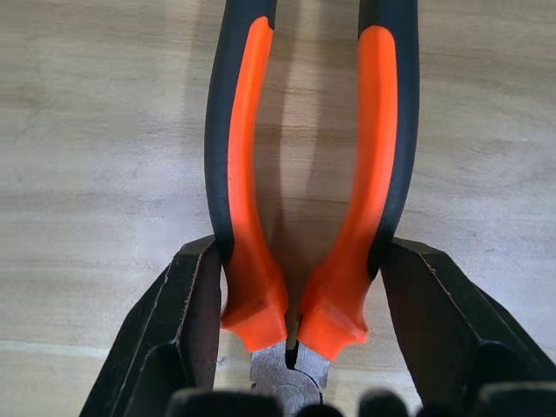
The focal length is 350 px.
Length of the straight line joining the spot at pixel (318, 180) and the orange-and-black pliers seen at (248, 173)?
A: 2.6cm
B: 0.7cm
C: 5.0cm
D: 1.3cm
A
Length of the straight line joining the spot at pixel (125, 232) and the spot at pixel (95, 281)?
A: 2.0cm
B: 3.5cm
A
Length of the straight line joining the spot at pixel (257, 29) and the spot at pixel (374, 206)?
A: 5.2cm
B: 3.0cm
A
